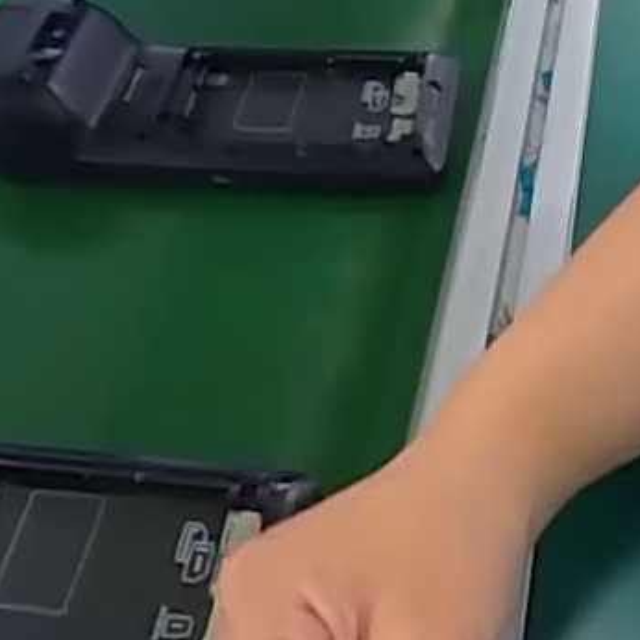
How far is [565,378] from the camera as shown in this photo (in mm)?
296

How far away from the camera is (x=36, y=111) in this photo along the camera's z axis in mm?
461

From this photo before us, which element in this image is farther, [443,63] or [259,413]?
[259,413]

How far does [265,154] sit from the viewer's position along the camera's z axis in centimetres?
45.5

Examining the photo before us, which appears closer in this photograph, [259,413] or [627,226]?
[627,226]

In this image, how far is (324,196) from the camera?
18.18 inches

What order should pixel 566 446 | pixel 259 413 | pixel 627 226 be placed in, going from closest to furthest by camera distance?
1. pixel 566 446
2. pixel 627 226
3. pixel 259 413

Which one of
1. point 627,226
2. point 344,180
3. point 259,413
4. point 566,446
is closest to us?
point 566,446

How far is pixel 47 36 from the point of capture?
46.3 centimetres

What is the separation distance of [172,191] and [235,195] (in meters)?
0.028

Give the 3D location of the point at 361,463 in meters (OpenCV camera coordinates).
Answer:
(0.020, 0.066, 0.519)

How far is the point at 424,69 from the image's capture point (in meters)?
0.470

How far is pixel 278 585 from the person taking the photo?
9.89 inches

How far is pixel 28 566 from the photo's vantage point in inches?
14.10

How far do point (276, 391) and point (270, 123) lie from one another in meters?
0.124

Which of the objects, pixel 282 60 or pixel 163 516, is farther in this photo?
pixel 282 60

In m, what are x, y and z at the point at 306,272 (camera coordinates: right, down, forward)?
(-0.006, -0.021, 0.480)

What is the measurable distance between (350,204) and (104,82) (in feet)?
0.405

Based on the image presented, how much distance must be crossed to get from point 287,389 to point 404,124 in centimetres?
13.5

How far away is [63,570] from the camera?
1.169 feet

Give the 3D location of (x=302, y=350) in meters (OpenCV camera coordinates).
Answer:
(-0.008, 0.013, 0.499)

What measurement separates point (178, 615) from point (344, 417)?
0.600 ft

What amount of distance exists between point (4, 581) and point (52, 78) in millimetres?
213
